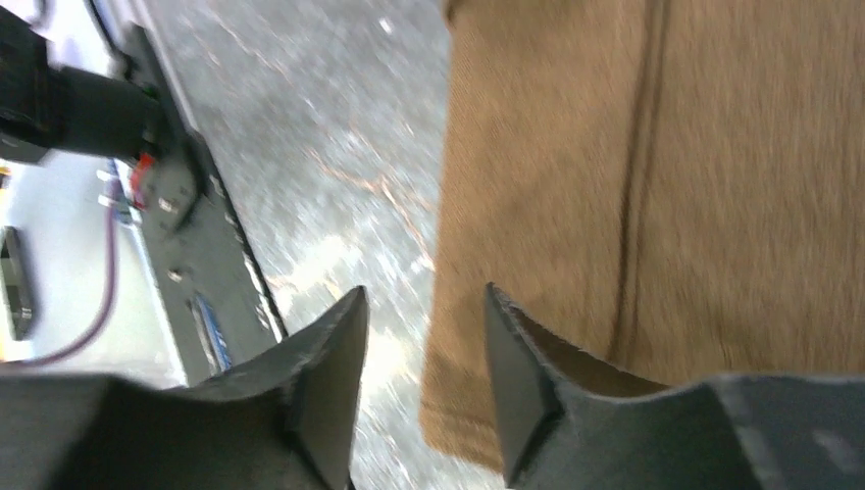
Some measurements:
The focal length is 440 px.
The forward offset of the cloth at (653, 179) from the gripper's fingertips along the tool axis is 0.031 metres.
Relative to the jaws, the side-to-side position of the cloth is 0.077 metres to the right.
